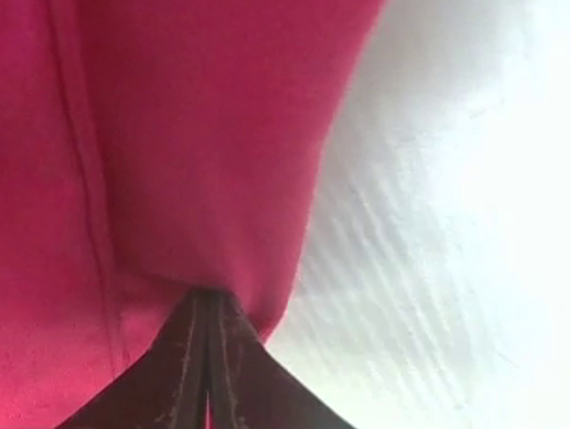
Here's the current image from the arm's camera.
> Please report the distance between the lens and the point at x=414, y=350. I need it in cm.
15.1 cm
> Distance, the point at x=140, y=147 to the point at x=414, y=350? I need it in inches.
2.8 in
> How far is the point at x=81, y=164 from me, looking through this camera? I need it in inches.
4.7 in
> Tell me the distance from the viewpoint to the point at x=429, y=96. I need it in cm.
10.9 cm
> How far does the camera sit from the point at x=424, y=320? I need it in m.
0.144 m
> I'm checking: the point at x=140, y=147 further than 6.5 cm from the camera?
yes
